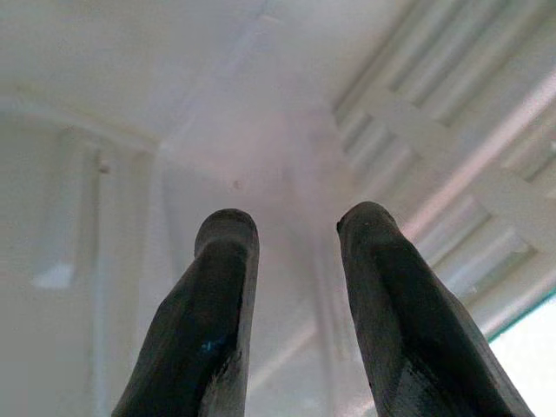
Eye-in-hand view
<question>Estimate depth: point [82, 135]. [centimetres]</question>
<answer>Its depth is about 28.5 centimetres.</answer>
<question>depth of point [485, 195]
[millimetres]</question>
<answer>I'd say 243 millimetres.</answer>
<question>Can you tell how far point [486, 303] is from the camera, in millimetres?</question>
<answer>Depth: 224 millimetres.</answer>
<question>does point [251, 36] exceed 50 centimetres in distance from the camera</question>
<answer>no</answer>
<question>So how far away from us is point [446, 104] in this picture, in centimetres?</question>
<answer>28.4 centimetres, roughly.</answer>
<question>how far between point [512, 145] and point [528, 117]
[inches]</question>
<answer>That's roughly 0.8 inches.</answer>
